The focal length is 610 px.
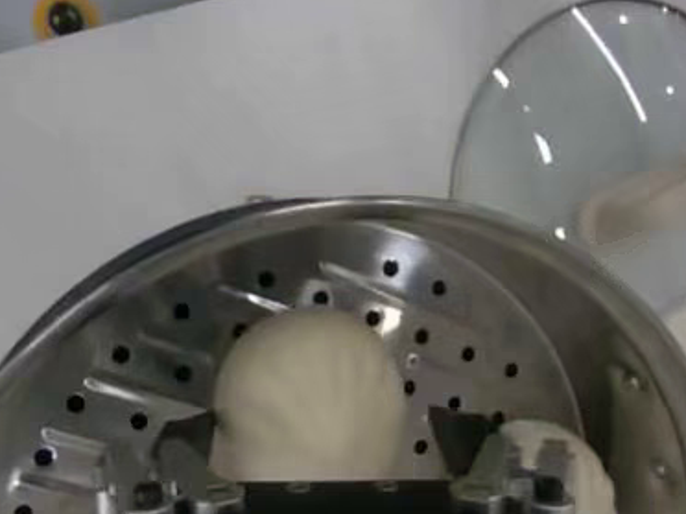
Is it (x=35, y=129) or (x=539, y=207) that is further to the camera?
(x=539, y=207)

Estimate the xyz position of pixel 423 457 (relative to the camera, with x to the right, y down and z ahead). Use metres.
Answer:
(0.036, 0.091, 0.275)

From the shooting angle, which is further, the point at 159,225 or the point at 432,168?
the point at 432,168

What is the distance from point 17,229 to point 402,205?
0.265 metres

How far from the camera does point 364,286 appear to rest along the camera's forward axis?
256mm

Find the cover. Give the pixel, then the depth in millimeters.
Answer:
[616,122], 476 millimeters

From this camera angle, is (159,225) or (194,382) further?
(159,225)

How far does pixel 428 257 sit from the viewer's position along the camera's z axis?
0.264m

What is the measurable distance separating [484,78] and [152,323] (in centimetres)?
31.2

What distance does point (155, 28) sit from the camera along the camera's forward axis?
0.365 meters

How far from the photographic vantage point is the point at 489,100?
1.446 ft

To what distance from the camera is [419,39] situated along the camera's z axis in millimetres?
422

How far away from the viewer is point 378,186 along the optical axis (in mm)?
416

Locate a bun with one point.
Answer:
(310, 397)

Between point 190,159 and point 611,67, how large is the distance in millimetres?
320

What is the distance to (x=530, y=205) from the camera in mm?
453

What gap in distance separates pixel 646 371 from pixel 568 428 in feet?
0.223

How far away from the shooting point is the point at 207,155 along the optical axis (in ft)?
1.239

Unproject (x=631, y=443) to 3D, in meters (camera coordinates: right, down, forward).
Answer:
(0.123, 0.080, 0.264)
